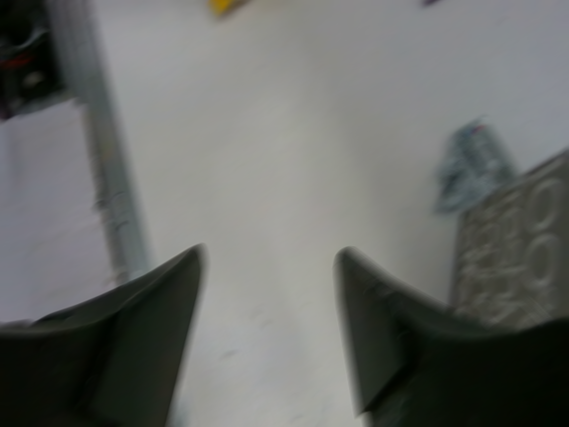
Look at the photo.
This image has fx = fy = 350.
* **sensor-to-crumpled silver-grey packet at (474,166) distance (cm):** 39.0
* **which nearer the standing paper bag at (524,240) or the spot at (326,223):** standing paper bag at (524,240)
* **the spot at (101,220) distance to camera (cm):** 42.7
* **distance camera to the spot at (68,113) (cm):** 47.5
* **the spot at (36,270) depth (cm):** 42.0
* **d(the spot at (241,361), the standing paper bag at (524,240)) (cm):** 29.2
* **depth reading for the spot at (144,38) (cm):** 49.7
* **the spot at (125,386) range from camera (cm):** 7.8
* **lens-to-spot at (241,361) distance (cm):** 37.9
